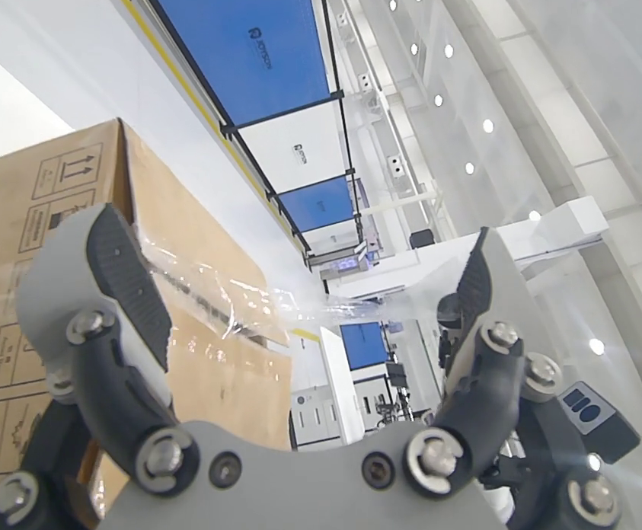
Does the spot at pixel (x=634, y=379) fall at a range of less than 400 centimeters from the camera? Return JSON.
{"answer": false}
